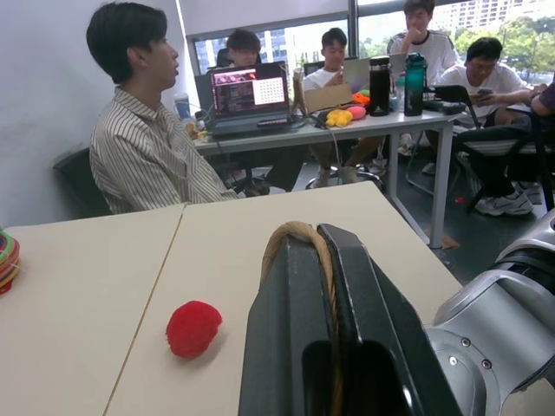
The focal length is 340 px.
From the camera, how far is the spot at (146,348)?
The distance between the lens and the spot at (146,348) is 38.7 centimetres.
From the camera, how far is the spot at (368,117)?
The distance between the lens and the spot at (368,117) is 127.9 centimetres.
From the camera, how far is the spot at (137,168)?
The distance between the lens and the spot at (137,168) is 86.6 centimetres.
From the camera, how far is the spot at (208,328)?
The distance between the lens and the spot at (208,328) is 37.6 centimetres.
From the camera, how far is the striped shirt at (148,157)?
The distance between the lens and the striped shirt at (148,157) is 87.9 centimetres.
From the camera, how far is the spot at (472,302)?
The distance between the lens and the spot at (472,302) is 20.7 centimetres.
